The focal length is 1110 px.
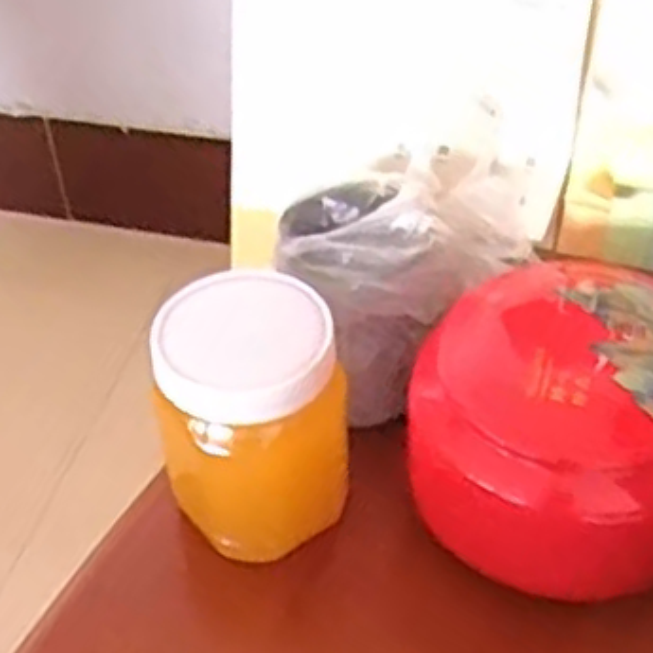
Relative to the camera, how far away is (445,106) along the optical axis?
52.7 cm

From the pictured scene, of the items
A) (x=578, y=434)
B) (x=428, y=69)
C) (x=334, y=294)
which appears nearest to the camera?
(x=578, y=434)

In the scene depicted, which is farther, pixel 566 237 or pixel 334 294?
pixel 566 237

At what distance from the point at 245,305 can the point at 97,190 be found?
912 millimetres

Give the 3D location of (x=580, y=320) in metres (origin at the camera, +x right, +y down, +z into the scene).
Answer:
(0.098, -0.002, 0.438)

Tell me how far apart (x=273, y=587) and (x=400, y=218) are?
0.17 m

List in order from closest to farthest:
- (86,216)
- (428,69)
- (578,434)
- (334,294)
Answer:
1. (578,434)
2. (334,294)
3. (428,69)
4. (86,216)

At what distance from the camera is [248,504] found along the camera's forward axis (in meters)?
0.45

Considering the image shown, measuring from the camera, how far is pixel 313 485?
46.1 cm

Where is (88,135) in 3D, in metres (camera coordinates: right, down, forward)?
(-0.271, -0.217, 1.252)

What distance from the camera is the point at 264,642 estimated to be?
1.491 ft

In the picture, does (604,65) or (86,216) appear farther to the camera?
(86,216)

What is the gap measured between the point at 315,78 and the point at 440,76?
0.200ft

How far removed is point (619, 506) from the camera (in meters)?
0.43

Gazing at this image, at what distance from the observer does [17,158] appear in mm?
1317

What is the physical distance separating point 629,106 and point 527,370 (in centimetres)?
14.8

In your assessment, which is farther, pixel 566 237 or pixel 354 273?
pixel 566 237

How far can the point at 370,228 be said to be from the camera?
1.585 feet

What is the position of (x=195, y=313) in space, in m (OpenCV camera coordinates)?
(-0.052, -0.005, 0.439)

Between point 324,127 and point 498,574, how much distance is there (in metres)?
0.23

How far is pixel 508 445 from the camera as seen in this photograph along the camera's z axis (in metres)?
0.43

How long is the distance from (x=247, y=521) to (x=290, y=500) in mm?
21

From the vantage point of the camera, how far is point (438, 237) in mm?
471
